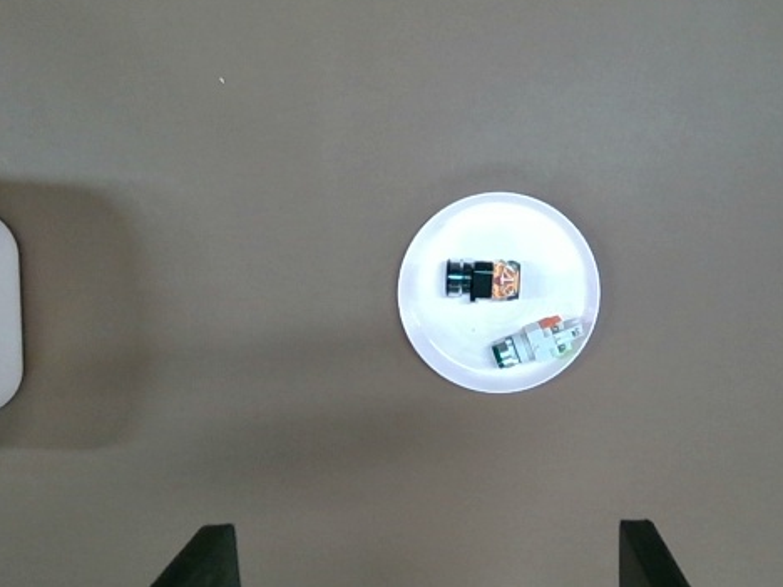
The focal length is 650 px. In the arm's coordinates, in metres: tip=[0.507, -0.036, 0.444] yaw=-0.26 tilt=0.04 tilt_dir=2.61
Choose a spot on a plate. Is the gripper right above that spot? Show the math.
Plate: at (454, 333)
Spot straight below the gripper: (472, 312)
Error right in the picture ≈ -0.017 m
Error up in the picture ≈ -0.020 m
Picture right, in the arm's axes = (cos(yaw), sin(yaw)) = (cos(-0.26), sin(-0.26)) = (0.966, -0.257)
Picture up, in the arm's axes = (-sin(yaw), cos(yaw)) = (0.257, 0.966)
Move = error right × picture right + error up × picture up = -0.017 × (0.966, -0.257) + (-0.020) × (0.257, 0.966) = (-0.022, -0.015) m
Goal = tip + move = (0.507, -0.036) + (-0.022, -0.015) = (0.485, -0.051) m
Length of the move = √((-0.022)² + (-0.015)²) = 0.027 m
Lined up (within 0.02 m)? 0.027 ≥ 0.02, so no
